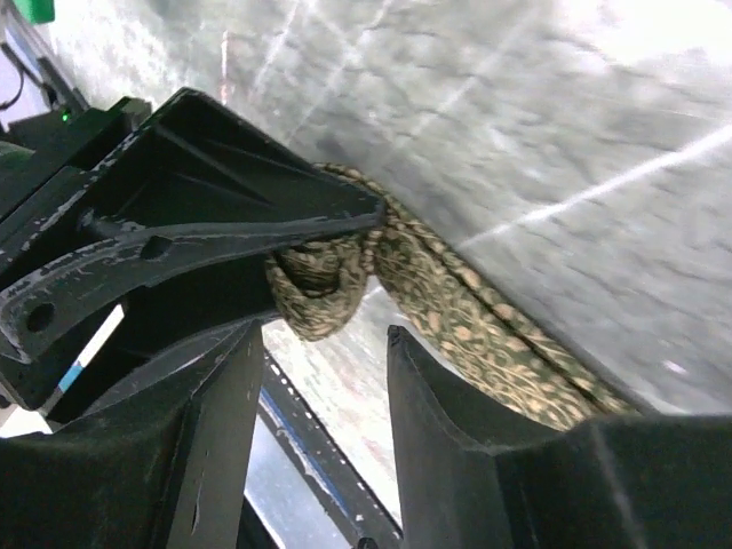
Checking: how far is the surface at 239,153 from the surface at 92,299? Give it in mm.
approx. 74 mm
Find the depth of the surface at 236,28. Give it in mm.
approx. 211 mm
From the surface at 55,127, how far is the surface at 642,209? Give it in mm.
approx. 538 mm
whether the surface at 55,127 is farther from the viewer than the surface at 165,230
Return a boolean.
true
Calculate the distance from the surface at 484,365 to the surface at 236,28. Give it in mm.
approx. 172 mm
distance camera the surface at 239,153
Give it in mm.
approx. 175 mm
